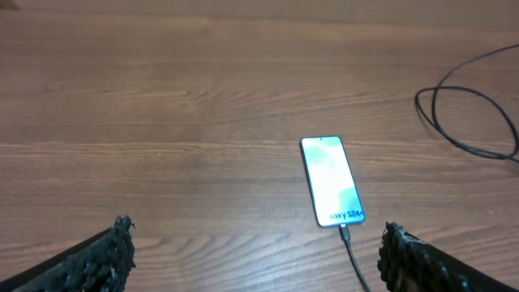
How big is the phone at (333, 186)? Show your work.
True span ≈ 15.5 cm
Opposite edges: (322, 136), (342, 223)
Span in the image = √((342 − 322)² + (223 − 136)²) = 89 px
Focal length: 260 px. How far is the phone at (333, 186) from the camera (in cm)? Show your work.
Distance = focal length × true span / span in the image = 260 × 15.5 / 89 = 45.3 cm
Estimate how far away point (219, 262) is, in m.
0.364
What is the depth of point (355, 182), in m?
0.445
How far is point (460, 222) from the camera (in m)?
0.421
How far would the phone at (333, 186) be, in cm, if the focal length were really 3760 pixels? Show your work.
Distance = focal length × true span / span in the image = 3760 × 15.5 / 89 = 654.8 cm
